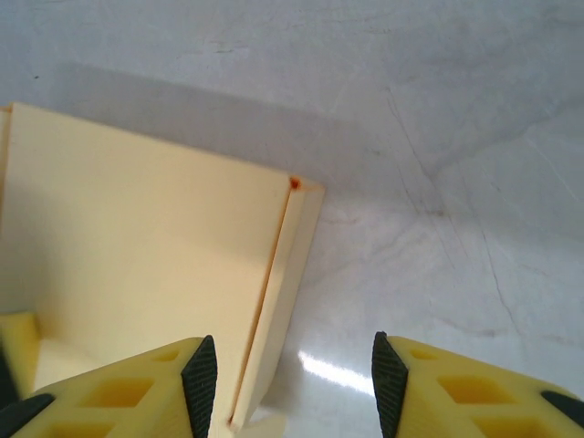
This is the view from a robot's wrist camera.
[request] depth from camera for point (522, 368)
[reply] 14.6 centimetres.
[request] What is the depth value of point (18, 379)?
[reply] 14.5 centimetres.
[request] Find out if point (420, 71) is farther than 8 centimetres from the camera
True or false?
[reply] True.
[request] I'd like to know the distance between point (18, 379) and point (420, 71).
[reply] 20.8 centimetres.
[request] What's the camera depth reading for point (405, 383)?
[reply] 6.6 centimetres.
